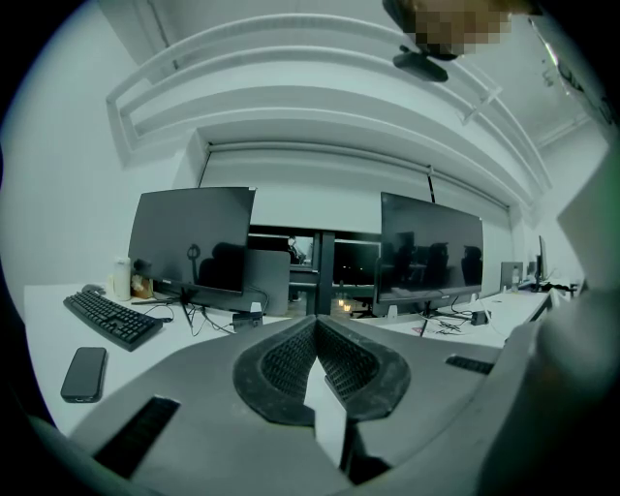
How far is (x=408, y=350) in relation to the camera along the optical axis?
0.162 ft

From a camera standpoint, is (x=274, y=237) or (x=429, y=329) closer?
(x=429, y=329)

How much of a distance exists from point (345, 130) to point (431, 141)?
0.655 meters

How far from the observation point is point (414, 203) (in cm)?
43.3

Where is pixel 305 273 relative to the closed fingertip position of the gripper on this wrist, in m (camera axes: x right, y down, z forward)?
(-0.052, 0.109, 0.750)

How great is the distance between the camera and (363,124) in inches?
27.66

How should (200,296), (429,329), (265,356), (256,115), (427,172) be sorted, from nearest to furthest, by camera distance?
(265,356), (429,329), (200,296), (256,115), (427,172)

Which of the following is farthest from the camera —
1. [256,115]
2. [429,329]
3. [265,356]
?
[256,115]

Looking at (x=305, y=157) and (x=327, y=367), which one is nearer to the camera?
(x=327, y=367)

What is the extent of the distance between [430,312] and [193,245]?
93.4 cm

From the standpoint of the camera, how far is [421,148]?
2.487 ft

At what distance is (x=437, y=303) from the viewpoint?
1.799 ft

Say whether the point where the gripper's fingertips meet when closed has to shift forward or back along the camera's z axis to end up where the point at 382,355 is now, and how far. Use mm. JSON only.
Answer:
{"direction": "back", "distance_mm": 60}

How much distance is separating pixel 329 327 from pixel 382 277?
0.381 metres

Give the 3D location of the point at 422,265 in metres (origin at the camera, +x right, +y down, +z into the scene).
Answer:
(0.372, 0.066, 0.425)

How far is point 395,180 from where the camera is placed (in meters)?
0.901

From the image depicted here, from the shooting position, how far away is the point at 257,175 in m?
0.840

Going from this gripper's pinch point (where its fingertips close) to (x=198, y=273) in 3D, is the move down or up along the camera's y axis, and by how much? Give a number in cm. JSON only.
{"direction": "down", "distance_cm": 3.5}

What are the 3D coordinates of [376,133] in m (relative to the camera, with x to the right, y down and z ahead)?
(0.392, -0.704, 0.729)

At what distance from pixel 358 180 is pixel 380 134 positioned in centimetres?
33.4

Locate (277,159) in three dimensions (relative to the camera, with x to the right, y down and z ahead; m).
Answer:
(-0.233, -0.573, 0.861)

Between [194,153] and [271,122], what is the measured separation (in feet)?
1.795

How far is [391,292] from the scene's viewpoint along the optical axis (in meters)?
0.412

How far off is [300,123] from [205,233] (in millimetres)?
801

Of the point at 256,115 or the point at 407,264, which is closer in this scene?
the point at 407,264

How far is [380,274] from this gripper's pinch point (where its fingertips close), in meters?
0.363

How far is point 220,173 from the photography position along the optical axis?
32.61 inches
